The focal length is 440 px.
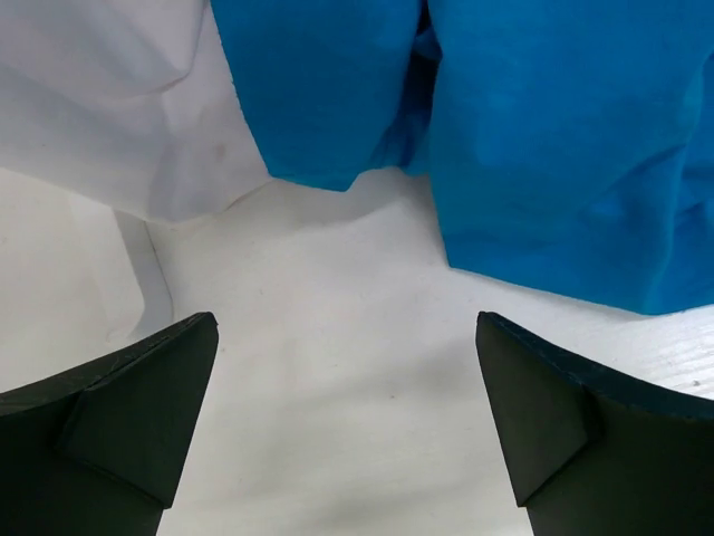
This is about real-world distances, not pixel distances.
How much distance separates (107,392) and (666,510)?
0.098 meters

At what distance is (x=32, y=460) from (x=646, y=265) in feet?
0.634

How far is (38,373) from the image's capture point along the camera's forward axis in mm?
291

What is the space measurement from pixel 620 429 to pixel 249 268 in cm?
19.3

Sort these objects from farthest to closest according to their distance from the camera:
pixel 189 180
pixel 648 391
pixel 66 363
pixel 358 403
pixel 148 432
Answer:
pixel 66 363 → pixel 189 180 → pixel 358 403 → pixel 148 432 → pixel 648 391

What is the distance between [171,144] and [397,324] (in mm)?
158

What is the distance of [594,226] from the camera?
175mm

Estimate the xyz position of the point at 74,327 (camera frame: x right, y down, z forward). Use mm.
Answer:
(-184, 34, 277)

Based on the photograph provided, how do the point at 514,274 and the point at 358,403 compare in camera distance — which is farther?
the point at 358,403

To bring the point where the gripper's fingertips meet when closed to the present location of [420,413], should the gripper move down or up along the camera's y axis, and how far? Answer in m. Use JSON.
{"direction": "down", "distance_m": 0.049}

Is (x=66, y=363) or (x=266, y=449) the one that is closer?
(x=266, y=449)

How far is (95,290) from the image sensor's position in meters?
0.270

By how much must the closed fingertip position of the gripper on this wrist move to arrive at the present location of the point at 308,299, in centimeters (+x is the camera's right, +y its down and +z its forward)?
(-2.0, -0.3, 7.0)

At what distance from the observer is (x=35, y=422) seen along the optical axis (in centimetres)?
6.8

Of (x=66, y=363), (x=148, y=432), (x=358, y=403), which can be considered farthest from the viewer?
(x=66, y=363)

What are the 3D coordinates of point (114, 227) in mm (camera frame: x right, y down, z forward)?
(-138, -26, 243)

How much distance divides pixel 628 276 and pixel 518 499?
0.105m

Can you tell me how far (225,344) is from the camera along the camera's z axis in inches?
9.37

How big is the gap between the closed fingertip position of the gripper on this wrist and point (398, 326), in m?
0.062

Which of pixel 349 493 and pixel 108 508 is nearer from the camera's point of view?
pixel 108 508

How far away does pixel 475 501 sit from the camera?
198 mm

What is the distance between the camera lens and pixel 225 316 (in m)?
0.237

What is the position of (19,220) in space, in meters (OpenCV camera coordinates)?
(-0.229, -0.036, 0.290)

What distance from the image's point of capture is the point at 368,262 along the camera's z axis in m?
0.208

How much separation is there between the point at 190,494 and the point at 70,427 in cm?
20.7

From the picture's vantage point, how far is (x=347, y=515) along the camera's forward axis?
219 millimetres

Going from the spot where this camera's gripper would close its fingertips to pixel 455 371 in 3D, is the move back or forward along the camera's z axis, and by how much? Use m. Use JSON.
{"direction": "forward", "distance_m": 0.048}
